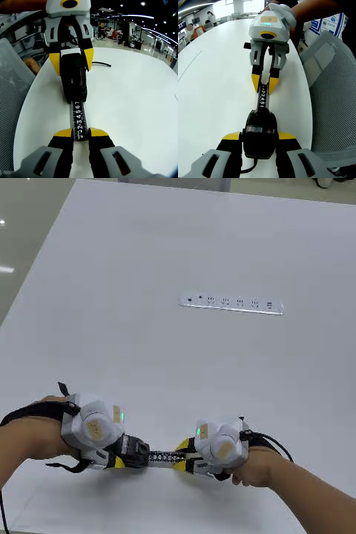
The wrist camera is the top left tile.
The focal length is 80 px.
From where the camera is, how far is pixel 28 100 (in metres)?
0.160

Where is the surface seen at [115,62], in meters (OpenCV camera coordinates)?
(0.115, -0.112, 0.312)

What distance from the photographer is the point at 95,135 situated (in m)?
0.085

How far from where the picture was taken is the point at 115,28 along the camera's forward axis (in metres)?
4.001

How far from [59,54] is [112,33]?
531.8 cm

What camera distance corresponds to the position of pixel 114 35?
3873 millimetres

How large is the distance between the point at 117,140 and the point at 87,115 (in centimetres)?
7.6

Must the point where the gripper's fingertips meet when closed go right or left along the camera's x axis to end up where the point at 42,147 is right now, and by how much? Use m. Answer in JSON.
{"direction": "left", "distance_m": 0.034}

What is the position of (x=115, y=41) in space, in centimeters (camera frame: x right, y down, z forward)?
(176.8, -303.7, 410.4)

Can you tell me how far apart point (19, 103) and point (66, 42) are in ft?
2.988

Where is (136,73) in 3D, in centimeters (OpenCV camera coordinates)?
(19.0, -6.2, 26.7)

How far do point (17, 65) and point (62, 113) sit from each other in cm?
21.5

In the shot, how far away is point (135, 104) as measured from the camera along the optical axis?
0.549ft

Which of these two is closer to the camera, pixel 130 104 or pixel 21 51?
pixel 130 104

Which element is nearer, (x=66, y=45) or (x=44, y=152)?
(x=44, y=152)

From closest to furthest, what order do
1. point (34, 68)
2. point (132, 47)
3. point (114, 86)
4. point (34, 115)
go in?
point (34, 115)
point (114, 86)
point (34, 68)
point (132, 47)

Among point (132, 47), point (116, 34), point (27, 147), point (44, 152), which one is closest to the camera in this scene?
point (44, 152)

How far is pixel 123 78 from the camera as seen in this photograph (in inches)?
9.31

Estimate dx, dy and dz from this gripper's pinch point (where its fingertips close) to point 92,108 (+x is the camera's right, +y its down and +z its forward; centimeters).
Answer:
(1.4, -2.7, 3.5)

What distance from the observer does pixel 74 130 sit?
0.109 meters

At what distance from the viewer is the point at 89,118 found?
0.141m

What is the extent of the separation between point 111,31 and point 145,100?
5.607 metres

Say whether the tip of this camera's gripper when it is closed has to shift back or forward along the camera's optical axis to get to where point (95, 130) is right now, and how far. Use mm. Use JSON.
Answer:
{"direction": "back", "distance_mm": 27}

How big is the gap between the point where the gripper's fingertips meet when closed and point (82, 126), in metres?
0.010

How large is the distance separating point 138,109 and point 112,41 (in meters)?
5.029

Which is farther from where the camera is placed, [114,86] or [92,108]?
[114,86]

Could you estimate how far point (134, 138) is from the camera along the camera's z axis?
4.36 inches
